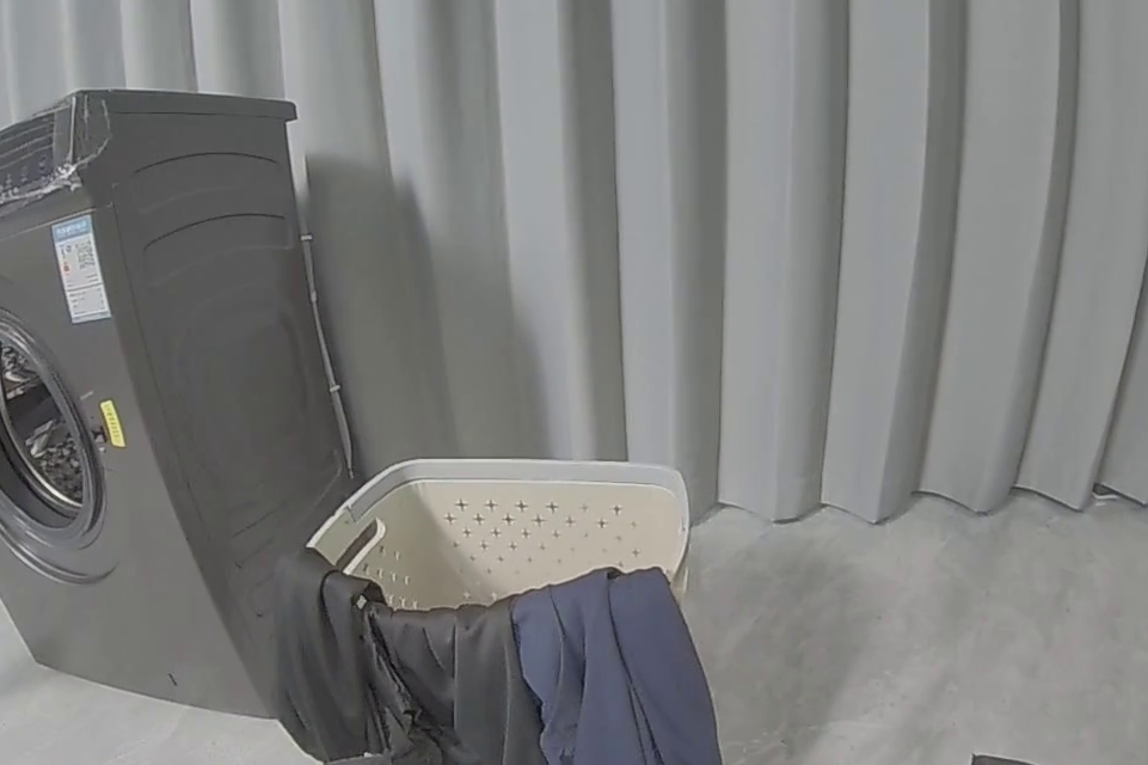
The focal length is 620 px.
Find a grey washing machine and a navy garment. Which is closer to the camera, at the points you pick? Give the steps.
Grey washing machine: at (110, 385), depth ≈ 54.4 cm
Navy garment: at (612, 672), depth ≈ 47.8 cm
Depths: 47.8 < 54.4
Closer to the camera: navy garment
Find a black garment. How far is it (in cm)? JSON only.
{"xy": [429, 691], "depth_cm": 54.2}
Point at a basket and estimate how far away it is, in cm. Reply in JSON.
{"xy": [444, 531], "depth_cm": 77.9}
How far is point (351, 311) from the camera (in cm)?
105.5
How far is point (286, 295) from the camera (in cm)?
81.7
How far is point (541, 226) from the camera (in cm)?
101.6
